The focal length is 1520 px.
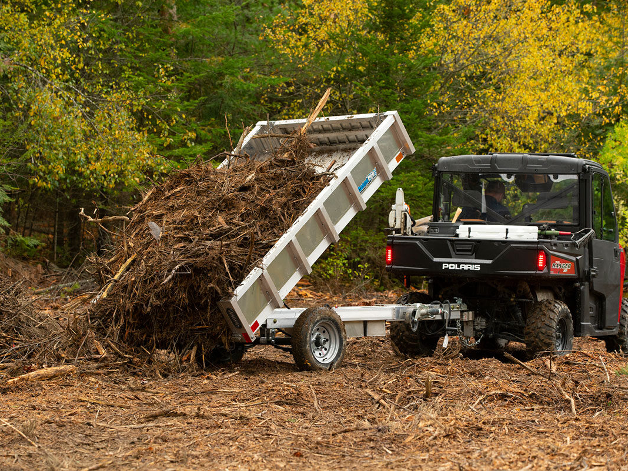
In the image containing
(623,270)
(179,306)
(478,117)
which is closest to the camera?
(179,306)

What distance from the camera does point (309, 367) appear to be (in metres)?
16.8

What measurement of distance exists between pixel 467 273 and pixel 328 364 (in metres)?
2.17

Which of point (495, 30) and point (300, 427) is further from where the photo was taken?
point (495, 30)

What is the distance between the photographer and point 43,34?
94.0 feet

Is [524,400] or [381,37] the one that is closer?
[524,400]

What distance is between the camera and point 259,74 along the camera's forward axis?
39279 millimetres

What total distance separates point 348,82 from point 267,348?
1750 cm

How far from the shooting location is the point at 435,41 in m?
39.5

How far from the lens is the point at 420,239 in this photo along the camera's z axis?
18.9 meters

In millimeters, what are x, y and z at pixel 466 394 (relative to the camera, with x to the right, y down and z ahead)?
(1439, 1509, 14401)

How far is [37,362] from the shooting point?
15808 mm

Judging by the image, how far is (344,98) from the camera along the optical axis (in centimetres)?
3909

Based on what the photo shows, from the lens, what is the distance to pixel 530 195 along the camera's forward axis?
1955 centimetres

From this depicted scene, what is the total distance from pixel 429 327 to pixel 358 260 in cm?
1660

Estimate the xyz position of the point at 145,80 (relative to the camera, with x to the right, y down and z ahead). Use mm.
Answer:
(-3923, -3601, 35400)

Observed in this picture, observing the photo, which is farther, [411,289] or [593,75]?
[593,75]

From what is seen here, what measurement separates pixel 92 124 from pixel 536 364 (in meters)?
13.9

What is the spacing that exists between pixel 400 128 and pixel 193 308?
4.86m

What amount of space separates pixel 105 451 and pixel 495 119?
33186 mm

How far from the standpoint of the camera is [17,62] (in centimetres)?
2794

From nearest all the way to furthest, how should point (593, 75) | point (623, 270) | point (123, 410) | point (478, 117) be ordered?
point (123, 410) < point (623, 270) < point (478, 117) < point (593, 75)

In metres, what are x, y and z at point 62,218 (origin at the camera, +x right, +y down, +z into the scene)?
(-7.04, -0.48, 42.58)
